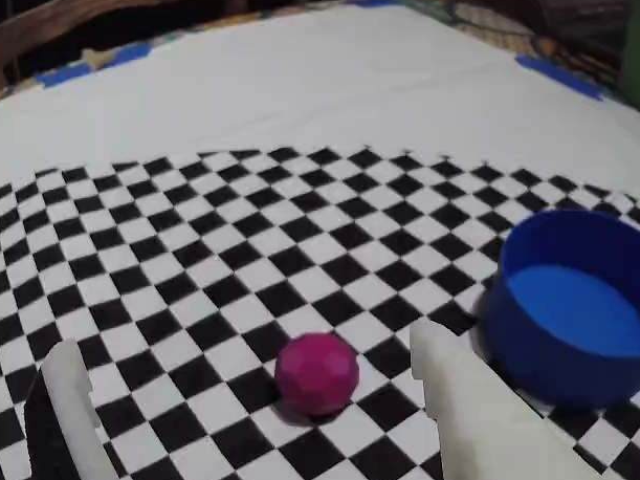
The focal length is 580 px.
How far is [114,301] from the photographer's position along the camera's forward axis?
28.2cm

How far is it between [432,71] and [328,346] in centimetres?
38.7

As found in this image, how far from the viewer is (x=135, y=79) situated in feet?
1.686

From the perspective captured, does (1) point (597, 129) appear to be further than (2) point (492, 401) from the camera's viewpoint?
Yes

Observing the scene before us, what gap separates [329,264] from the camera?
308 millimetres

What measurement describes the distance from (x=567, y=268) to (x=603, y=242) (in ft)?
0.094

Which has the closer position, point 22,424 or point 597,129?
point 22,424

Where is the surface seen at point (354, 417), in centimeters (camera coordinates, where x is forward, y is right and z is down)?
(23.1, 1.4, 7.4)

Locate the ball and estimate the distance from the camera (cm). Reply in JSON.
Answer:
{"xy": [316, 372], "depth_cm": 21.5}

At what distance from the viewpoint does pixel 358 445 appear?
0.219 m

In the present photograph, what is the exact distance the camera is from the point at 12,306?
0.272 m

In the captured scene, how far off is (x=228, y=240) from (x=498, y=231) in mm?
159

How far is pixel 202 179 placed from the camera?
37.5 centimetres

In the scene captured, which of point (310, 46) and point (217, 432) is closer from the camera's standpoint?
point (217, 432)

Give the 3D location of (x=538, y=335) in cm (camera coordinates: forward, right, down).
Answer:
(22.0, 8.9, 4.0)

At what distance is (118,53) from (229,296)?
413 millimetres

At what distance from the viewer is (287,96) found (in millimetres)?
477

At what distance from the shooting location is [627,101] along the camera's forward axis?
0.515 m
